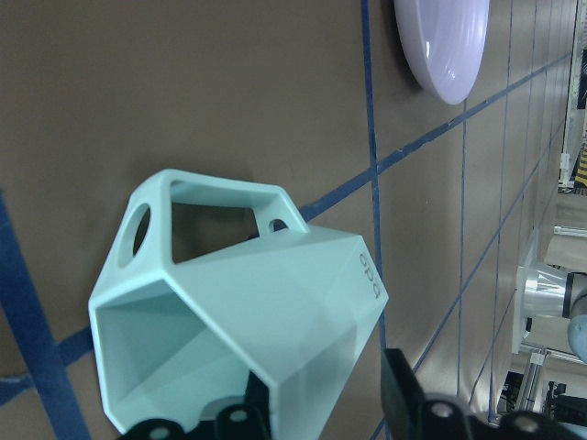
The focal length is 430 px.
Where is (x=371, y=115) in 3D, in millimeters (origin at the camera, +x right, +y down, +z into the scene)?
(54, -76, 304)

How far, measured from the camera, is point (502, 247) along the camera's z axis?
814mm

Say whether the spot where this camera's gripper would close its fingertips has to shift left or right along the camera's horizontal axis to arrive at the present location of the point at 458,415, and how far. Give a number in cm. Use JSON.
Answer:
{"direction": "right", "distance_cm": 2.9}

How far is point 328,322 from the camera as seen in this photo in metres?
0.148

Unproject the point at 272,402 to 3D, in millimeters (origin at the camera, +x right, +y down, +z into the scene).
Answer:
(-6, 49, 114)

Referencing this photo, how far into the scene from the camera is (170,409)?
16.4 cm

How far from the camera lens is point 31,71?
12.3cm

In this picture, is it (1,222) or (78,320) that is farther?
(78,320)

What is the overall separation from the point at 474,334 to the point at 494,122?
337 millimetres

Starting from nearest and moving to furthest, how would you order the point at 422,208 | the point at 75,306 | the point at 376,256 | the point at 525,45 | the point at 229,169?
1. the point at 75,306
2. the point at 229,169
3. the point at 376,256
4. the point at 422,208
5. the point at 525,45

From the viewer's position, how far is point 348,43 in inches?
10.47

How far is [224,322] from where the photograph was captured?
0.381ft

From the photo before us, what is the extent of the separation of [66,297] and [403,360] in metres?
0.114

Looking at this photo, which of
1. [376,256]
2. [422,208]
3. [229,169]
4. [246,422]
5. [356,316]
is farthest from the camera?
[422,208]

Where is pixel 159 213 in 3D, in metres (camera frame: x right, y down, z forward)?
(-0.043, -0.003, 0.135)

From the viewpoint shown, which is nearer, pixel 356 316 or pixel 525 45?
pixel 356 316

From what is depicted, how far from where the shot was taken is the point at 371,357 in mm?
354

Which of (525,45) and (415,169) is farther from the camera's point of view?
(525,45)

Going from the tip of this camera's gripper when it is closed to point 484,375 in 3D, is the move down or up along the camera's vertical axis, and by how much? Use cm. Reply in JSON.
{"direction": "down", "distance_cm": 24.1}

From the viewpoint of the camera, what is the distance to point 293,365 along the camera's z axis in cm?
12.3

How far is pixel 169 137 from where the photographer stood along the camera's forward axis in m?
0.165

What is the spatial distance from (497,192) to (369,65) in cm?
52.0

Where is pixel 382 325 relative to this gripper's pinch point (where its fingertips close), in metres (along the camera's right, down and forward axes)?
(0.063, 0.033, 0.209)

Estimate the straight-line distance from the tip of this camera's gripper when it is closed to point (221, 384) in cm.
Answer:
4.8

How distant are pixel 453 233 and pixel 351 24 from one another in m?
0.328

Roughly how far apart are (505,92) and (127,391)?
2.327 ft

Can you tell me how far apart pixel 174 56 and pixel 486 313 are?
2.472 ft
